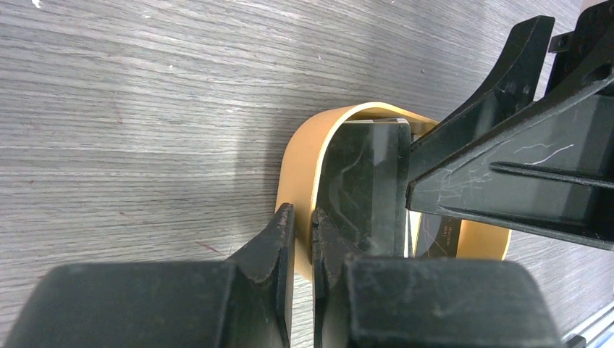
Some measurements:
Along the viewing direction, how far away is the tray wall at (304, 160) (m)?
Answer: The distance from the camera to the tray wall at (304, 160) is 0.147 meters.
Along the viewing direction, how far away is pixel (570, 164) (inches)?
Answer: The distance from the camera to pixel (570, 164) is 4.9 inches.
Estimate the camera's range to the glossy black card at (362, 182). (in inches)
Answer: Relative to the camera, the glossy black card at (362, 182) sits at a depth of 6.3 inches.
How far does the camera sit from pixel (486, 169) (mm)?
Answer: The estimated depth of pixel (486, 169) from the camera is 125 millimeters.
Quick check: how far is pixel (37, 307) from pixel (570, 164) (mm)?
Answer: The direct distance between pixel (37, 307) and pixel (570, 164) works out to 162 millimeters.
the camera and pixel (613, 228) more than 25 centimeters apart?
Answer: No.
